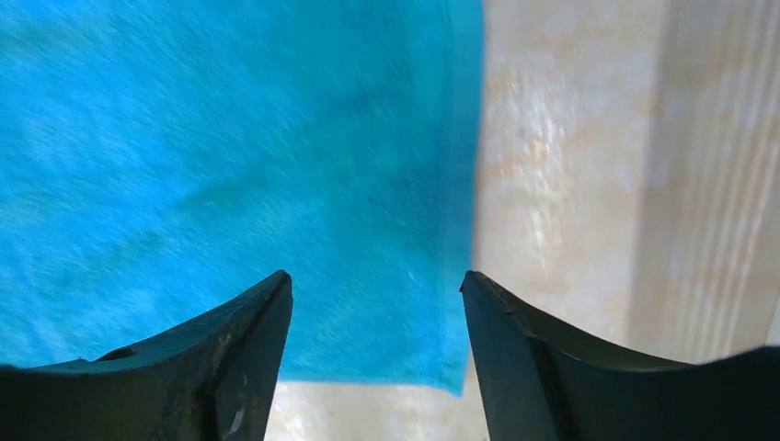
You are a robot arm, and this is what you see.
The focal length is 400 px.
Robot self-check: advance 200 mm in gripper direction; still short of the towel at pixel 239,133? no
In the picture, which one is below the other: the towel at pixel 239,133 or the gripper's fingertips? the gripper's fingertips
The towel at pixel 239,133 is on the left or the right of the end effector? left
